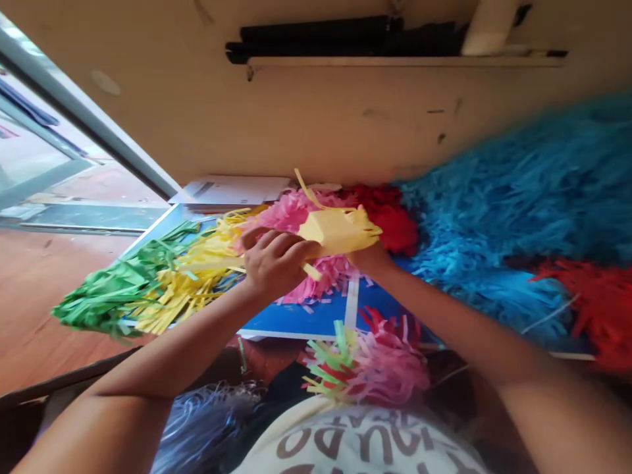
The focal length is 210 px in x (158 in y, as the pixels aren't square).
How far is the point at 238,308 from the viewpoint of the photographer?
0.268 m

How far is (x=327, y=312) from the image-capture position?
0.425 m

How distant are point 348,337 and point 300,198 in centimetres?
41.5

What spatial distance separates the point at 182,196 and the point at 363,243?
0.681 meters

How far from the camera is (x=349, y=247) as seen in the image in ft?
0.918

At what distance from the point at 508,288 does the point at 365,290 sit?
0.295 metres

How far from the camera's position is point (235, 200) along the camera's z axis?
66.8cm

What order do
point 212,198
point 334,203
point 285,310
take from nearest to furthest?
point 285,310
point 334,203
point 212,198

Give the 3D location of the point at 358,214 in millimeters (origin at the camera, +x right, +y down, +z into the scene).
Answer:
(68, -47, 325)

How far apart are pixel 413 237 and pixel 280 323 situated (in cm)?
38.8

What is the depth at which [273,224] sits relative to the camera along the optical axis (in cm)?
57.7

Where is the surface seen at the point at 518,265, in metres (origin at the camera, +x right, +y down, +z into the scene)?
(0.450, 0.083, 0.399)

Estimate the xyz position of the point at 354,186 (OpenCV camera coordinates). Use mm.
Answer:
(134, -230, 698)

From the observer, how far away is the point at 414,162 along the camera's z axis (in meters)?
0.574

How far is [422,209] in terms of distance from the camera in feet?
1.773

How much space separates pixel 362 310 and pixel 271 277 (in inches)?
10.33

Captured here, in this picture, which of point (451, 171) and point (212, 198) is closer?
point (451, 171)

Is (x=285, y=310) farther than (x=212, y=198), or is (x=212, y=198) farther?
(x=212, y=198)

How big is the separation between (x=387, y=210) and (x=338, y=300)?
1.079 feet

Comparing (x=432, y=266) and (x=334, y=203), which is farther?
(x=334, y=203)

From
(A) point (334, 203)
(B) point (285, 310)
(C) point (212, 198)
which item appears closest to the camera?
(B) point (285, 310)

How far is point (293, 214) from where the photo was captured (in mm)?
567

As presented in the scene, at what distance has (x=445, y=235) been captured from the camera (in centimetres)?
46.4
